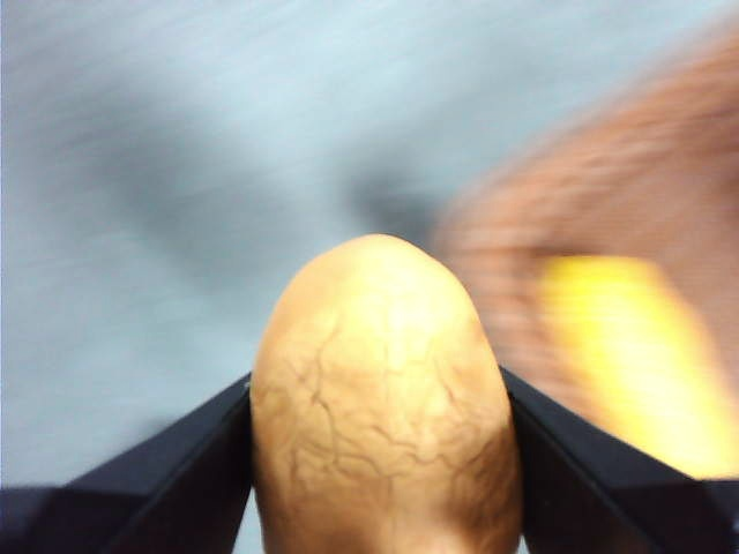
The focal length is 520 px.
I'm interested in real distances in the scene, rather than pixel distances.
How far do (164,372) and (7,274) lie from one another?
104 mm

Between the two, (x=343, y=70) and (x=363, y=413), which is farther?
(x=343, y=70)

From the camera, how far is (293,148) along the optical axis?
355 millimetres

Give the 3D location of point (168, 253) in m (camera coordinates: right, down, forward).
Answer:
(-0.129, -0.015, 0.323)

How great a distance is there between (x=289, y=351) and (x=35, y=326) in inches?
9.66

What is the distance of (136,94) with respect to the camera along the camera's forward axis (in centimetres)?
33.8

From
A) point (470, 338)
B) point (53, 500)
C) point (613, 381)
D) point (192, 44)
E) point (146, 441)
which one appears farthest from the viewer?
point (192, 44)

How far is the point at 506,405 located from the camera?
0.436 ft

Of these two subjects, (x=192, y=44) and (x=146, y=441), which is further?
(x=192, y=44)

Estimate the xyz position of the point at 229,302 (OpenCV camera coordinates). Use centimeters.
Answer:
(-9.3, 1.6, 32.6)

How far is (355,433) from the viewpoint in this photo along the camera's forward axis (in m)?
0.111

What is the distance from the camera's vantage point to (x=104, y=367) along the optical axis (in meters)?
0.302

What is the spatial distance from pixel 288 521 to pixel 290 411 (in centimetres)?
2.4

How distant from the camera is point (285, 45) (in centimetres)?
36.7

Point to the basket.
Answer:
(611, 232)

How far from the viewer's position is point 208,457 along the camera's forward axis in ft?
0.386

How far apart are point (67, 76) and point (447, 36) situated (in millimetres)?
259

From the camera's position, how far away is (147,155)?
332 mm

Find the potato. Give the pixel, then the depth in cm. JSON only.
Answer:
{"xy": [380, 404], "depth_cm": 11.0}
